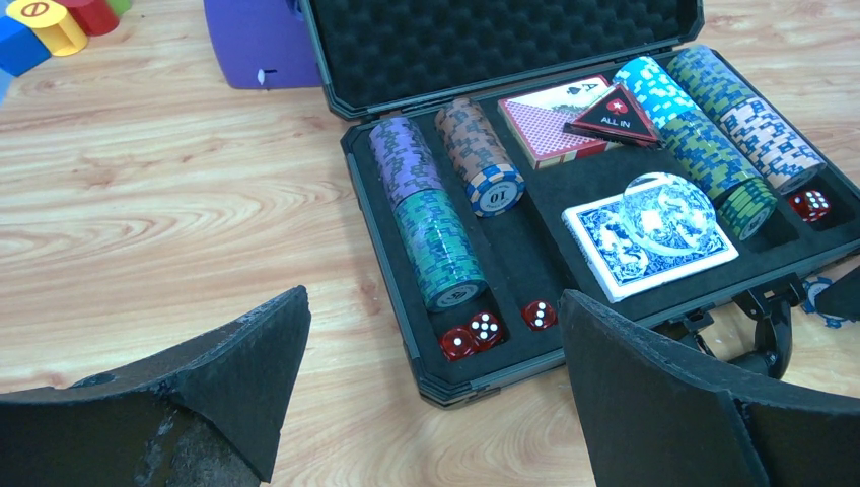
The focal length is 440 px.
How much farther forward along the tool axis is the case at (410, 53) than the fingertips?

0.257 m.

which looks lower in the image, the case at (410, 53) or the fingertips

The fingertips.

